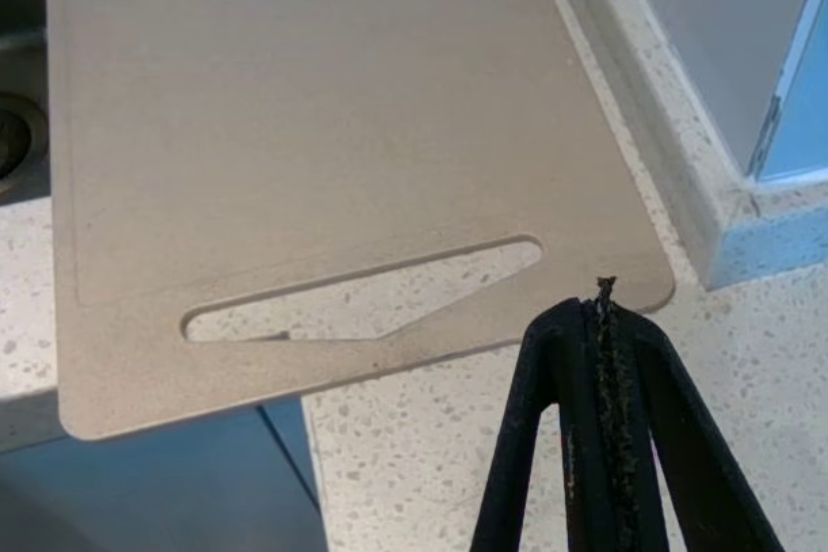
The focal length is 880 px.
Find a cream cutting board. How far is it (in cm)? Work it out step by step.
Position in the image: (328, 124)
Opposite edges: (51, 155), (611, 134)
Apparent span = √((611 − 51)² + (155 − 134)²) = 560 px
Real span ≈ 25.3 cm
Distance from the camera = focal length × real span ÷ apparent span = 880 × 25.3 ÷ 560 = 39.8 cm
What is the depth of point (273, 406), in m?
0.362
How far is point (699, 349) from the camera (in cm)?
33.9
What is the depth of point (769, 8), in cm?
26.6
